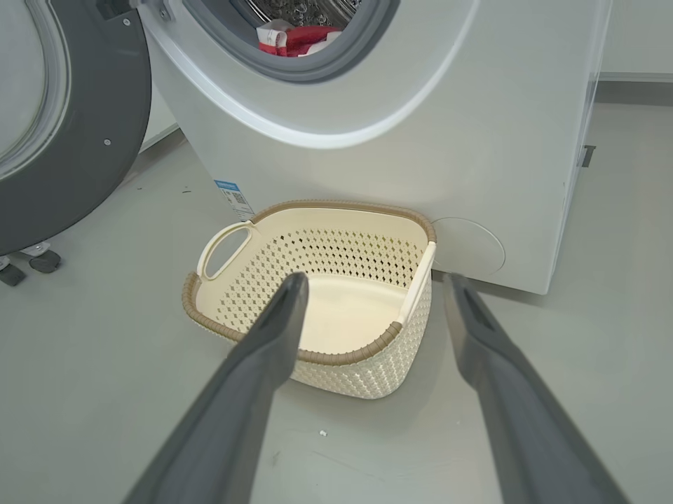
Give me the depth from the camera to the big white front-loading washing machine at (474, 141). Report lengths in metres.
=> About 0.287 m.
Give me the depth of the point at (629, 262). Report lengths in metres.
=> About 0.389 m.
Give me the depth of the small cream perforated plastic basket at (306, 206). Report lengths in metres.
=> About 0.457 m.
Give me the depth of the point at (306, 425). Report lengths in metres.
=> About 0.369 m.
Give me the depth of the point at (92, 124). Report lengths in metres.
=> About 0.390 m.
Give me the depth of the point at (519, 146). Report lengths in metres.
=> About 0.268 m.
